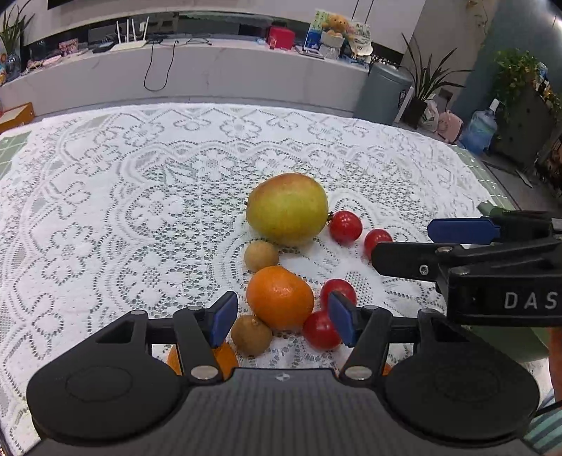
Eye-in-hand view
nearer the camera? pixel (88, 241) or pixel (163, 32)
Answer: pixel (88, 241)
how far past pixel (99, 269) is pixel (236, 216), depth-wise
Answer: 6.8 centimeters
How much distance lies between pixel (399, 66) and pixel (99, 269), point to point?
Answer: 209.1 centimeters
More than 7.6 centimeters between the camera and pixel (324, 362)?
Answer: yes
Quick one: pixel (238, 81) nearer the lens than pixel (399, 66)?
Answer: yes
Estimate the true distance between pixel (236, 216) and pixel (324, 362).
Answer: 15.4 centimeters
